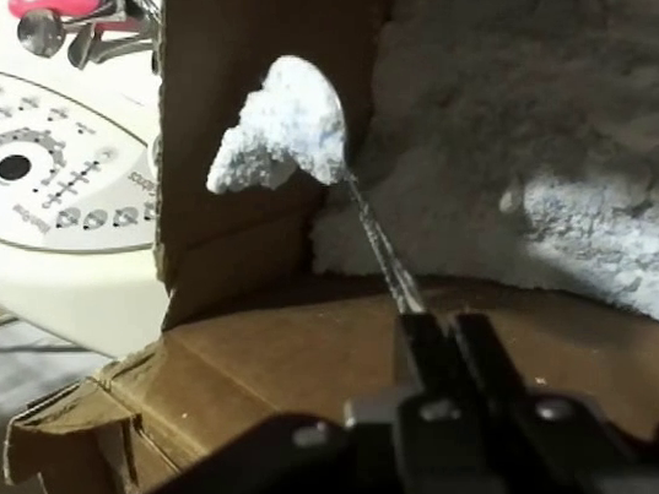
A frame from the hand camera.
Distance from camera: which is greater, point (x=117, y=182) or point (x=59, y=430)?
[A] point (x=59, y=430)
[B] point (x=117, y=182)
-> [B] point (x=117, y=182)
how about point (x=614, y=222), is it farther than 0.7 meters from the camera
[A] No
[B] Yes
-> [A] No
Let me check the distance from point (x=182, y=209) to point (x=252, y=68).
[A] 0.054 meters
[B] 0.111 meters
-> [A] 0.054 meters
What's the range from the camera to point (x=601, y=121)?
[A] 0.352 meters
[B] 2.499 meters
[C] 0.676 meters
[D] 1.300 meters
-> [A] 0.352 meters
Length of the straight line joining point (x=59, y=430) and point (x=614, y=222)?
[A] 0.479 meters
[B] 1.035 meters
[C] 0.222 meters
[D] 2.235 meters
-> [C] 0.222 meters
